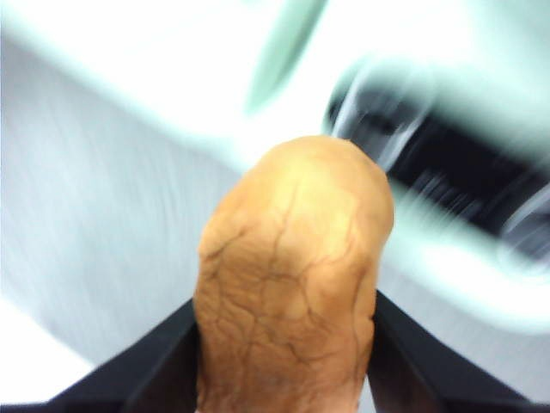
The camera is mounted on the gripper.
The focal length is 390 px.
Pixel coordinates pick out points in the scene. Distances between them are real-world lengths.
The vector from pixel (34, 348) to pixel (508, 272) has a length of 34.2cm.
Pixel (84, 329) is at a depth of 30.0cm.
From the viewpoint of this photo, pixel (56, 208) is 29.2cm away.
The camera sees pixel (359, 93) at a depth of 16.6cm.
Measured point to point, pixel (56, 208) and pixel (359, 93) are 24.4cm apart.
The nearer to the camera, of pixel (493, 253) and pixel (34, 348), is pixel (493, 253).
In the depth comparison of pixel (508, 272) and pixel (481, 314), the closer one is pixel (508, 272).
